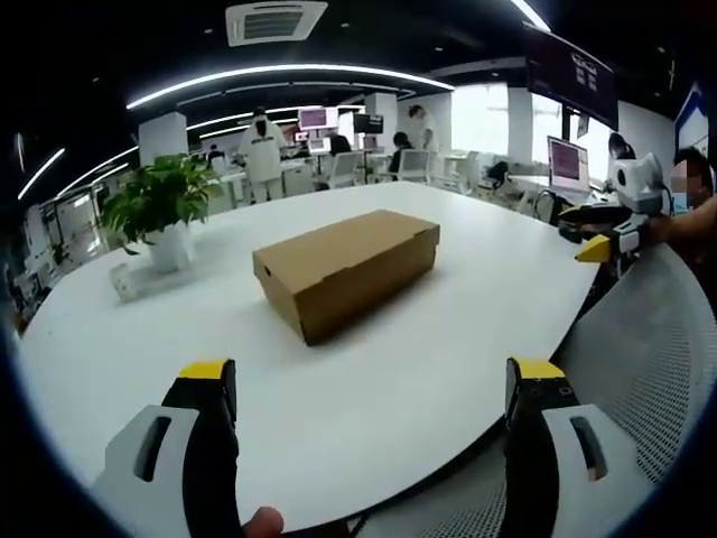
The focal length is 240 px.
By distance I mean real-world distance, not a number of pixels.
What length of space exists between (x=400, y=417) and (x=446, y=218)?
652 mm

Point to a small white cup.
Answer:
[124,283]

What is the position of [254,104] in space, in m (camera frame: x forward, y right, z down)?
(5.004, -3.141, -4.279)

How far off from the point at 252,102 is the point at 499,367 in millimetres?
7229

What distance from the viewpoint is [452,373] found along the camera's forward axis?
24.6cm

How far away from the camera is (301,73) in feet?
12.901

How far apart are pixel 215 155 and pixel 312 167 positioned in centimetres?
359.7

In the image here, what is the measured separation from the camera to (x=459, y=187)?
7.471 feet

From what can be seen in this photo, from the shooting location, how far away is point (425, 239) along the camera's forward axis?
0.402 m

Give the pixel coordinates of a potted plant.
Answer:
(157,209)

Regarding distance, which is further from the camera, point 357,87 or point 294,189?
point 357,87

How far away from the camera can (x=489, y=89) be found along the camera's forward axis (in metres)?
3.880

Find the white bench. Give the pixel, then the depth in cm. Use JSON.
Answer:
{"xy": [425, 370], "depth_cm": 25.5}

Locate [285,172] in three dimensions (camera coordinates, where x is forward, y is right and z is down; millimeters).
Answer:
(2952, -1133, -1188)

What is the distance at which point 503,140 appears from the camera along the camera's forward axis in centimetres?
404.7

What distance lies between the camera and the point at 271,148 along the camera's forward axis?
8.132 ft

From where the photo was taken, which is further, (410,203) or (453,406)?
(410,203)

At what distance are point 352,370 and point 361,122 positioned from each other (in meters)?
4.181

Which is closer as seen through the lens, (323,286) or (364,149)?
(323,286)

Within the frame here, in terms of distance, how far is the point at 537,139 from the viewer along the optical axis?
135.16 inches
